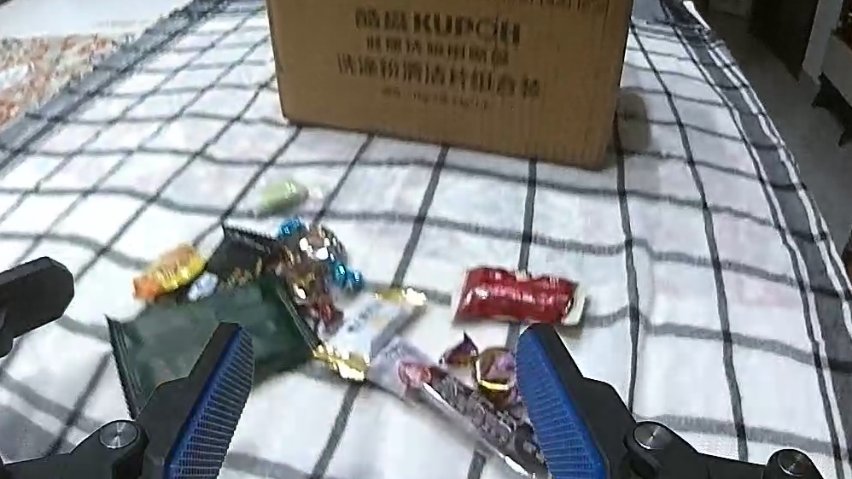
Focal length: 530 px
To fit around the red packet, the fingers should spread 1.0 inches.
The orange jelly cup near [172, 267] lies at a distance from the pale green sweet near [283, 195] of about 3.3 inches.
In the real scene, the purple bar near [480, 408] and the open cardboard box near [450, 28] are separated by 8.4 inches, point to point.
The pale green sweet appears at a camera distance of 12.3 inches.
